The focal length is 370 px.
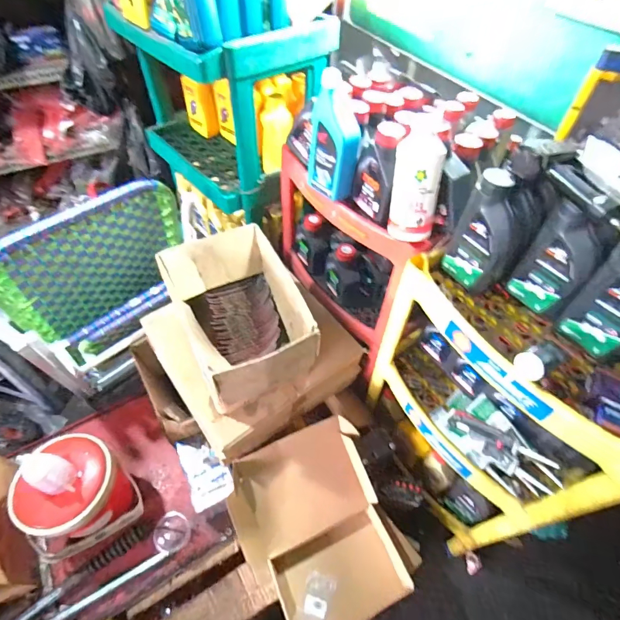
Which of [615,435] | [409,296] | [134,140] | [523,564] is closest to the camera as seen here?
[615,435]

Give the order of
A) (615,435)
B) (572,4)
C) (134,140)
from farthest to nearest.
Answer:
(134,140) > (572,4) > (615,435)

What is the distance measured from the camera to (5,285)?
84.9 cm

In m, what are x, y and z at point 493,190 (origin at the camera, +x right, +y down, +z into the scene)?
(0.306, -0.198, 0.613)

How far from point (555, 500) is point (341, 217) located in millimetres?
725

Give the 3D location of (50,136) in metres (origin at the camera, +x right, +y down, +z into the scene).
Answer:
(-1.028, -0.686, 1.457)

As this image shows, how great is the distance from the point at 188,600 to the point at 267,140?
4.274 ft

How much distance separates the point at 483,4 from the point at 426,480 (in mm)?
1404

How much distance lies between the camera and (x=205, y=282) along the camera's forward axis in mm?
968

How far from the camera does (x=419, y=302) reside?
29.57 inches

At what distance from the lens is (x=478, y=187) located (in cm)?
63.7

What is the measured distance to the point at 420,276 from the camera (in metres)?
0.725

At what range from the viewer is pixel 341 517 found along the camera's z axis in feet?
3.287

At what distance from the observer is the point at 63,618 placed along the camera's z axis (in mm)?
976

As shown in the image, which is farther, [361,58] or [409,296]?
[361,58]

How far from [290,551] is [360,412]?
464mm

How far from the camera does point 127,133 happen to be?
146.8 centimetres

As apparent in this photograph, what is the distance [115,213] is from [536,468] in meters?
1.199

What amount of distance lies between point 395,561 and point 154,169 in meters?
1.611

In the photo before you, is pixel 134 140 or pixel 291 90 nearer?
pixel 291 90

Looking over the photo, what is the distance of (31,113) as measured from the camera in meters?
1.446

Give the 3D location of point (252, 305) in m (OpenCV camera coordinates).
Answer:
(-0.162, -0.012, 1.036)

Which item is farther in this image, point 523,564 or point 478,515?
point 523,564
